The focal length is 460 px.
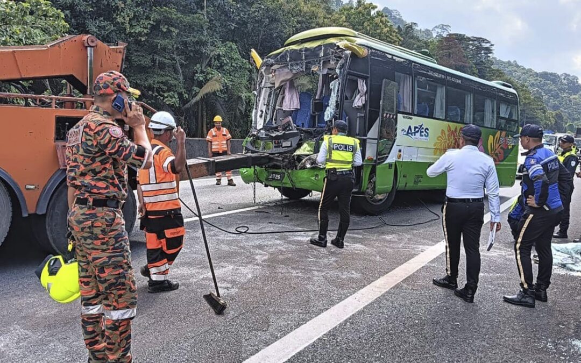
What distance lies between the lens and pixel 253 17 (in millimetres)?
21047

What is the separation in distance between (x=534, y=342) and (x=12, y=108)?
205 inches

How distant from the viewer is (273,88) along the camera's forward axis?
950 cm

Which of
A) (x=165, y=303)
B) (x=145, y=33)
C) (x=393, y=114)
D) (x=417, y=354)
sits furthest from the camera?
(x=145, y=33)

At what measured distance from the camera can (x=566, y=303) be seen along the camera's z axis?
460cm

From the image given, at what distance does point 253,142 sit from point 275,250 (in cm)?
357

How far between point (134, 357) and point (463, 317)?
278 cm

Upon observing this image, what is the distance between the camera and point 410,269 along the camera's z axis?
551cm

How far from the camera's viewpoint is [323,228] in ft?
21.1

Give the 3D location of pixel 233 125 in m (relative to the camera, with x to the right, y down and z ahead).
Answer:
(-2.47, -2.43, 20.00)

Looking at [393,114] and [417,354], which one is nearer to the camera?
[417,354]

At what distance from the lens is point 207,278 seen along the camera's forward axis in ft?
16.0

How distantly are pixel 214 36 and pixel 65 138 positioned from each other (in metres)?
15.3

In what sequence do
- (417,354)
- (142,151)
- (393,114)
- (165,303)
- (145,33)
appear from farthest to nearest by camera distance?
1. (145,33)
2. (393,114)
3. (165,303)
4. (417,354)
5. (142,151)

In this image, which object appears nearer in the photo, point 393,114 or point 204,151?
point 393,114

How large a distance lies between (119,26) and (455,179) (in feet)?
48.6

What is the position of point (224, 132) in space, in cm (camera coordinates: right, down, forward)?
(-179, -132, 1248)

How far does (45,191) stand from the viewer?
195 inches

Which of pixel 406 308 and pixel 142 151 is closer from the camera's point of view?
pixel 142 151

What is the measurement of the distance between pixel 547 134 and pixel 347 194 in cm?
3065

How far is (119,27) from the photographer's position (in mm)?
16188

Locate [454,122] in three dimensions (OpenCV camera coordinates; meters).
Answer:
(3.70, -1.34, 10.48)

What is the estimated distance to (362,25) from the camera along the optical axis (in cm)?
3206
